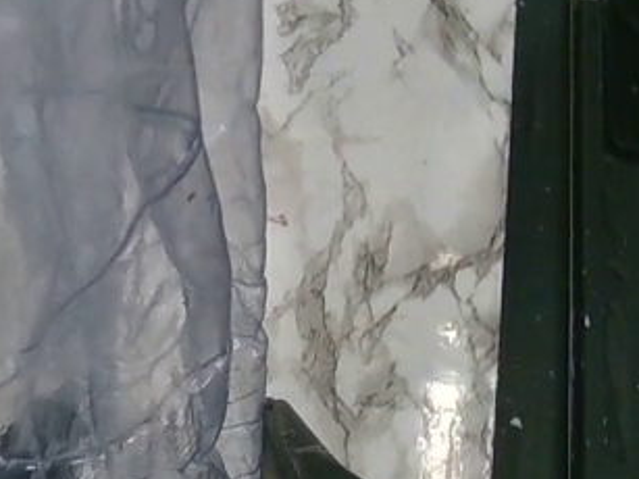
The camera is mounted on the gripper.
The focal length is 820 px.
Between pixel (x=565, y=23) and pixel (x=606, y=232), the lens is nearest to pixel (x=606, y=232).
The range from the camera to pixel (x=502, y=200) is 42.5 centimetres.
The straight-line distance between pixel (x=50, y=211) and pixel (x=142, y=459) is 3.4 centimetres.
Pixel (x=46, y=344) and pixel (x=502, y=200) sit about 36.3 centimetres from each other.
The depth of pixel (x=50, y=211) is 7.7 centimetres.
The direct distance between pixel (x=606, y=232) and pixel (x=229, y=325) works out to 36.1 centimetres.
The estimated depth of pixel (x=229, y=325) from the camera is 9.7 centimetres.
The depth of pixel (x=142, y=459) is 9.4 centimetres.
